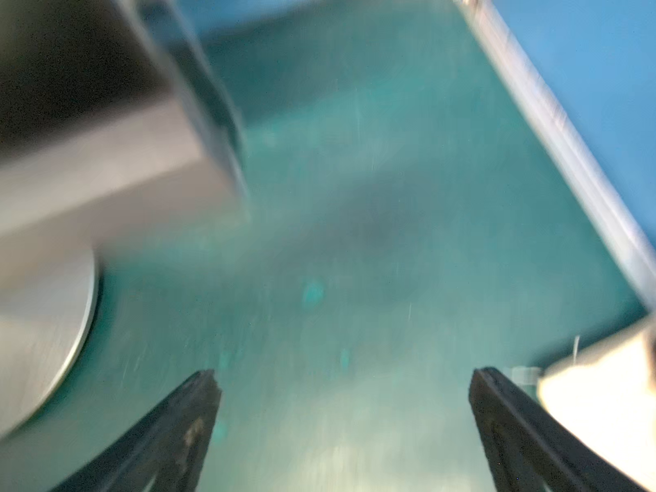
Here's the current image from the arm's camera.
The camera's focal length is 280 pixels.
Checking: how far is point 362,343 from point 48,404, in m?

roughly 0.265 m

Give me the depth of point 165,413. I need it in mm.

74 mm, roughly.

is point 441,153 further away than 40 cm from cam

No.

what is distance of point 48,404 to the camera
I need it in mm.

It's roughly 245 mm from the lens.

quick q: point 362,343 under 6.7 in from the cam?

No.

